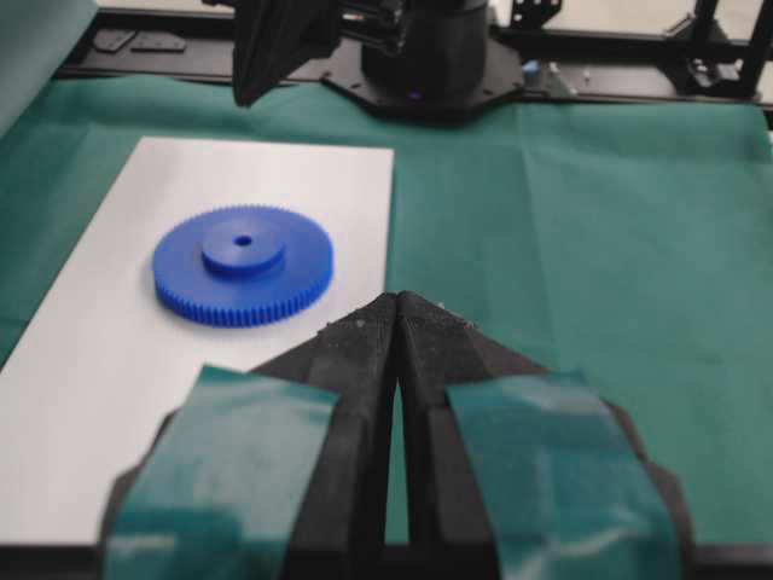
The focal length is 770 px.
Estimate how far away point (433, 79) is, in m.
0.712
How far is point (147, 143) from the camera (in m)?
0.656
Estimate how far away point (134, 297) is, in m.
0.495
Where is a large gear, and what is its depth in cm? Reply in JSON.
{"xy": [245, 265], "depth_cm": 48.2}
